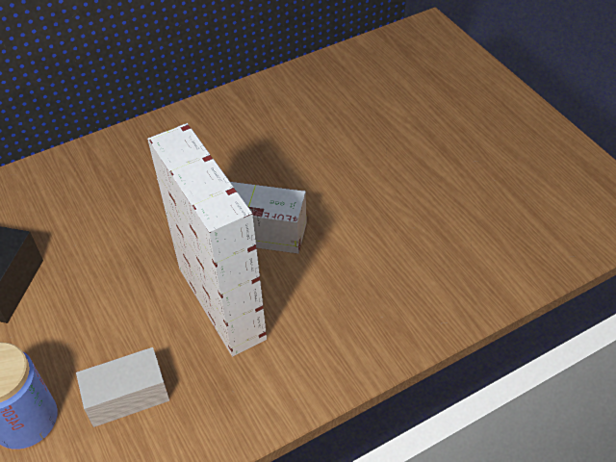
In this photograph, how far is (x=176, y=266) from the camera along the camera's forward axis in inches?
47.45

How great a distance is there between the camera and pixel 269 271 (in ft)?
3.918

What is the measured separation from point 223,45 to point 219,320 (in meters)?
0.716

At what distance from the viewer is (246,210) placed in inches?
35.65

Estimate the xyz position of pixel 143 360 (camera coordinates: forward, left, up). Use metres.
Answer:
(1.038, 0.220, -0.174)

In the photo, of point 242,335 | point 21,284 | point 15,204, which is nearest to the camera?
point 242,335

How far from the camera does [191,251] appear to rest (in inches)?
41.17

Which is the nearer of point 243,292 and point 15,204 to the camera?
point 243,292

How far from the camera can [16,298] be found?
3.792 ft

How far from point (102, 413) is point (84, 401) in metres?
0.032

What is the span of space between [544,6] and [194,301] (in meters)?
2.485

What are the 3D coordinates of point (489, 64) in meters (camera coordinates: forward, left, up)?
(1.507, -0.354, 0.324)

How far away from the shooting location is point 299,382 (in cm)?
107.0

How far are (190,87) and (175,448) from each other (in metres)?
0.834

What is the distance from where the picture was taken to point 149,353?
3.426 ft

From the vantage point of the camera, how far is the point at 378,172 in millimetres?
1326

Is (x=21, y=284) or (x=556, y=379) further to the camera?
(x=21, y=284)
